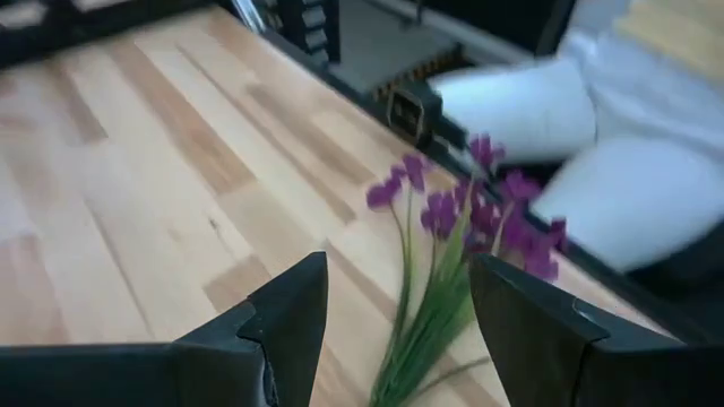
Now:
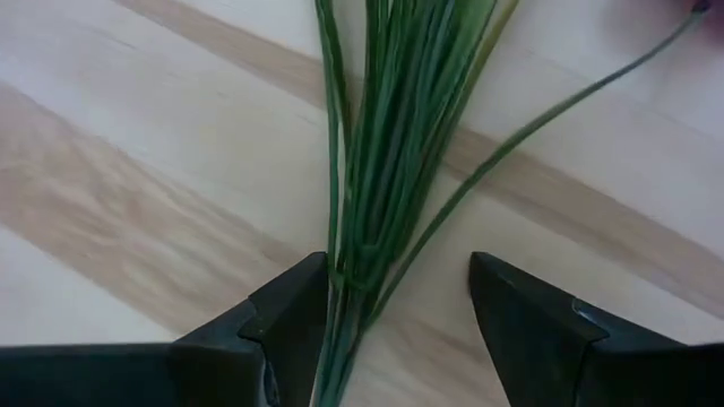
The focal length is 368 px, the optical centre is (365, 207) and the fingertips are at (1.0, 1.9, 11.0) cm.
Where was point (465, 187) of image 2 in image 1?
[441, 379]
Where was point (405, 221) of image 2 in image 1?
[415, 377]
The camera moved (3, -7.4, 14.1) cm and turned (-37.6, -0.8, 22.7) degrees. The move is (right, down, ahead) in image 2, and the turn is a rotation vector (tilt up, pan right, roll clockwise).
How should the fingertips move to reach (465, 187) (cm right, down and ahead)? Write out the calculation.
Same point in image 1: (441, 379)
Lens distortion: small
Corrected for the turn = (441, 379) rotated by (37.6, 0.8, -22.7) degrees = (453, 90)
Parallax in y = 90 - 187 = -97 px
Pixels from centre = 90 - 207 = -117 px
Depth = (focal length · move down - pixels from centre · move ahead) / parallax = (368 · (-7.4) - (-117) · 14.1) / (-97) = (-2723.2 - (-1649.7)) / (-97) = -1073.5 / (-97) = 11.1 cm
Right of the camera = (x - centre x) · depth / focal length = (465 - 365) · 11.1 / 368 = 3.0 cm
Down from the camera = (y - centre y) · depth / focal length = (187 - 207) · 11.1 / 368 = -0.6 cm
From the fingertips = (right, down, depth) - fingertips = (3.0, -0.6, 11.1) - (1.0, 1.9, 11.0) = (2.0, -2.5, 0.1) cm
If I closed now, would that point be between the fingertips? no
